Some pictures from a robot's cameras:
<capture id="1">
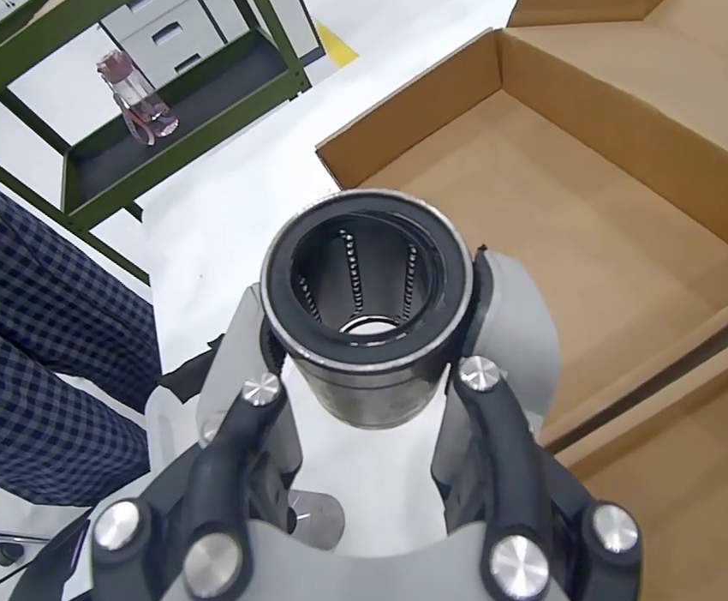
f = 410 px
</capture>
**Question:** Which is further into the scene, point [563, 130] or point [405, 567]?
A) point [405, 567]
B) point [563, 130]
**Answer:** B)

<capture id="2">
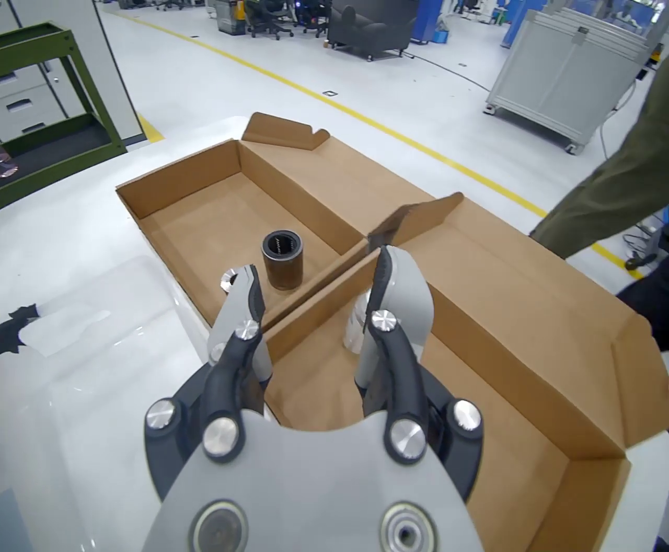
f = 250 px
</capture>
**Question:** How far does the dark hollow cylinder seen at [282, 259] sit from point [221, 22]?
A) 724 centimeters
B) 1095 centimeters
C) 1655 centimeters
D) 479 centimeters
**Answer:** D)

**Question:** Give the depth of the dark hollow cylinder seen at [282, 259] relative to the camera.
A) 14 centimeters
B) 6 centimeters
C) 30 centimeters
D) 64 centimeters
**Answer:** C)

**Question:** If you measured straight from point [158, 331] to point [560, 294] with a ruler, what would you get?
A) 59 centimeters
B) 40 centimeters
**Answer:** A)

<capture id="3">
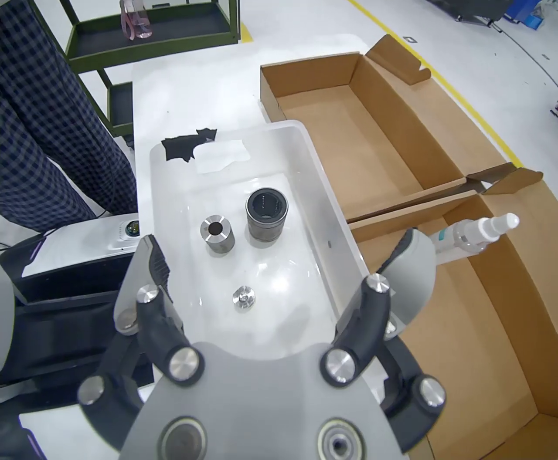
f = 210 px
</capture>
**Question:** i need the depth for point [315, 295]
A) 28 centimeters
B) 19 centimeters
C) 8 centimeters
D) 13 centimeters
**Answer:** A)

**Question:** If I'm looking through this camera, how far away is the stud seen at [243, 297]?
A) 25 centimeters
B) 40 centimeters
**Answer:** A)

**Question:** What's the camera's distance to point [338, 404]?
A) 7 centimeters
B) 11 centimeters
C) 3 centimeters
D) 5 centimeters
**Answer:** D)

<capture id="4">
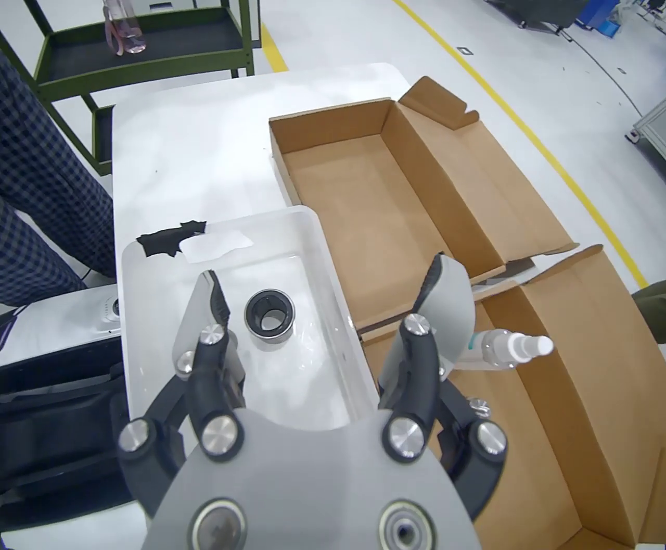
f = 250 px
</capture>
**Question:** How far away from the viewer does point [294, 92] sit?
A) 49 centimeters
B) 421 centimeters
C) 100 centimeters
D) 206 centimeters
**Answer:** A)

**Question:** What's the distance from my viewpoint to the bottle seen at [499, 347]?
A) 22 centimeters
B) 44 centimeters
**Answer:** A)

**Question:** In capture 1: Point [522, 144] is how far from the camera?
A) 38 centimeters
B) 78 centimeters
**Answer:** A)

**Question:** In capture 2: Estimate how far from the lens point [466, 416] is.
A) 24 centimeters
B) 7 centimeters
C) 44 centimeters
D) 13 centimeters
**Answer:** B)

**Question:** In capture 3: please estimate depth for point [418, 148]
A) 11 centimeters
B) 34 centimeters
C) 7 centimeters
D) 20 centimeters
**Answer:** B)

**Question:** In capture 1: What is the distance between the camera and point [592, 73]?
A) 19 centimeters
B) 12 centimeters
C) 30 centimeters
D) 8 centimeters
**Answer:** C)

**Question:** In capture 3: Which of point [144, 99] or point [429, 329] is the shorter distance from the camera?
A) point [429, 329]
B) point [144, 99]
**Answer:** A)

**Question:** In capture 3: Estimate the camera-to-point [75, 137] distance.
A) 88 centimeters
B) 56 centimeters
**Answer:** B)

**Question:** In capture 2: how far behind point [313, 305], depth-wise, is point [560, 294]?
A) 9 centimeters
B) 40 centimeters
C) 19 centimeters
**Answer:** A)

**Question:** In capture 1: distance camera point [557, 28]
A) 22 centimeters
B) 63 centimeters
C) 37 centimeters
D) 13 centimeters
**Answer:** C)

